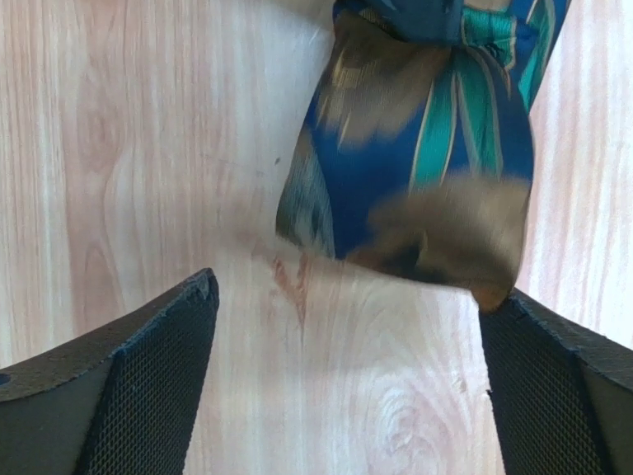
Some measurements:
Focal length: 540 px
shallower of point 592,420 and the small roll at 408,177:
Point 592,420
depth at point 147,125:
168 mm
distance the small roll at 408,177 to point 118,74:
103 mm
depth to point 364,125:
119 mm
